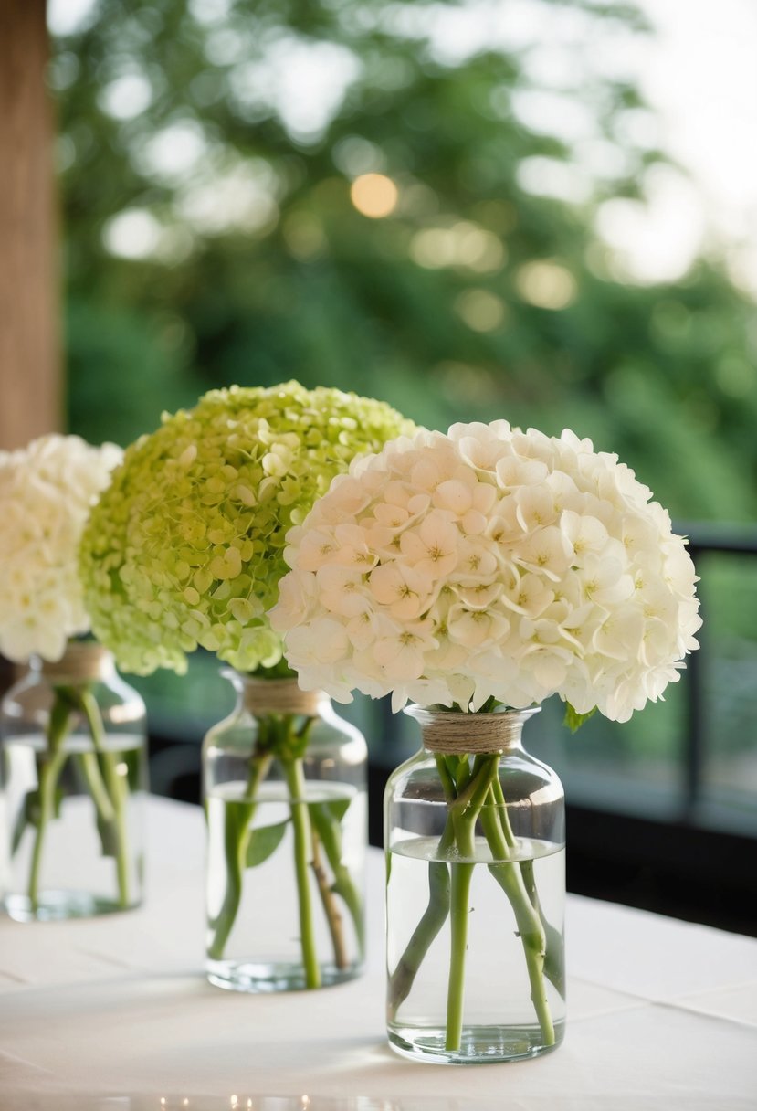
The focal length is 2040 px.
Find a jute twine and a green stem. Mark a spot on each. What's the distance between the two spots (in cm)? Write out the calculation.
Jute twine: pixel (470, 732), depth ≈ 84.3 cm
Green stem: pixel (520, 916), depth ≈ 84.8 cm
Gap in the image plane ≈ 8.0 cm
Depth gap = 84.8 − 84.3 = 0.5 cm
Total distance = √(gap in the image plane² + depth gap²) = √(8.0² + 0.5²) = 8.0 cm
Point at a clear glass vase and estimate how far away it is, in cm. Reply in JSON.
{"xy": [474, 894], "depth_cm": 84.4}
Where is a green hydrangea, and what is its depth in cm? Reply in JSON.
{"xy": [216, 519], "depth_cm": 89.6}
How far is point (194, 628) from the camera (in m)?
0.909
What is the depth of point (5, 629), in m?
1.056
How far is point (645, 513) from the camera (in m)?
0.817
